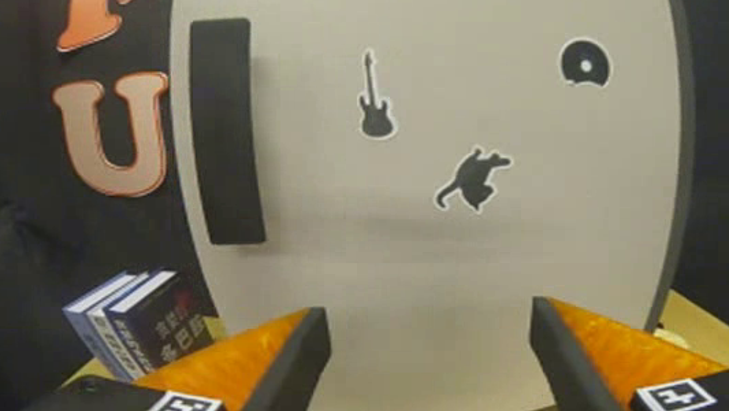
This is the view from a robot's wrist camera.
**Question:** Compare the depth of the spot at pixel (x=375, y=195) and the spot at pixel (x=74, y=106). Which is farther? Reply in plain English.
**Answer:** Probably the spot at pixel (x=74, y=106).

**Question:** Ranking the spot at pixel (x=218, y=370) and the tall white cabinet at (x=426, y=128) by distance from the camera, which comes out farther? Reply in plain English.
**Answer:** Farther: the tall white cabinet at (x=426, y=128)

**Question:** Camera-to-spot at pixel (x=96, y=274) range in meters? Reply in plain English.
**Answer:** The camera is 0.95 metres from the spot at pixel (x=96, y=274).

